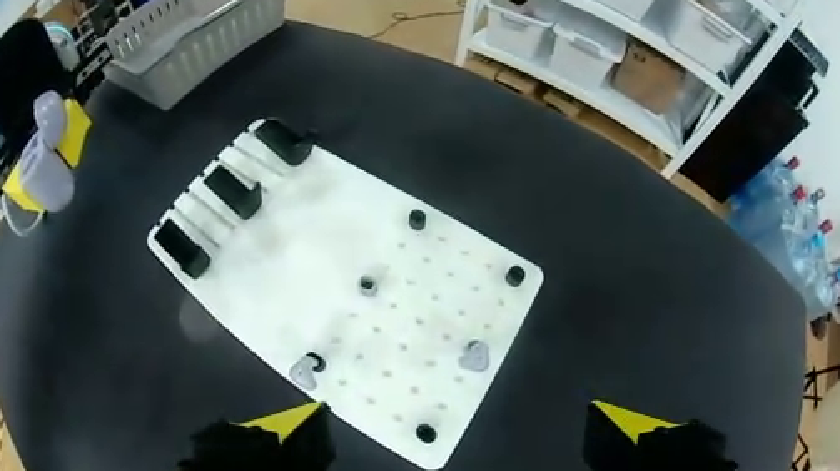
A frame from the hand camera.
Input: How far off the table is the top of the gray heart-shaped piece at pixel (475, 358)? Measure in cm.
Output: around 2.6 cm
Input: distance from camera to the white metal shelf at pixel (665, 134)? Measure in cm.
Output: around 135.6 cm
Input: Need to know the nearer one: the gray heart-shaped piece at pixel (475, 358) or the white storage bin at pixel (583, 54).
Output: the gray heart-shaped piece
